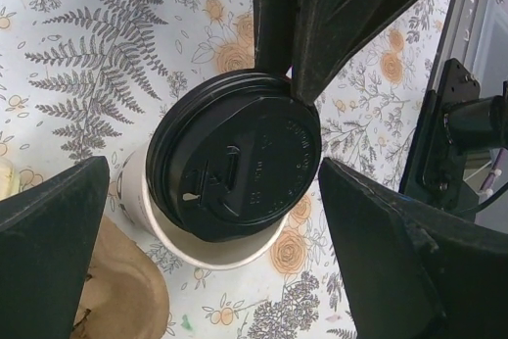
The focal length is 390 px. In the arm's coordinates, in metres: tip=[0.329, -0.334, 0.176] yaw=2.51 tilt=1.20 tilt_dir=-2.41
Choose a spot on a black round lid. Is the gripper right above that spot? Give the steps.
Black round lid: at (235, 153)
Where the gripper would land: (199, 170)
Gap right in the picture ≈ 0.016 m
Gap up in the picture ≈ 0.008 m
Picture right, in the arm's axes = (cos(yaw), sin(yaw)) = (cos(2.51), sin(2.51)) = (-0.807, 0.590)
Picture up, in the arm's axes = (-sin(yaw), cos(yaw)) = (-0.590, -0.807)
Move = gap right · picture right + gap up · picture up = 0.016 · (-0.807, 0.590) + 0.008 · (-0.590, -0.807) = (-0.018, 0.003) m
Target = tip + move = (0.329, -0.334) + (-0.018, 0.003) = (0.311, -0.331) m
Distance to move = √((-0.018)² + 0.003²) = 0.018 m
Lined up (within 0.02 m)? 0.018 < 0.02, so yes
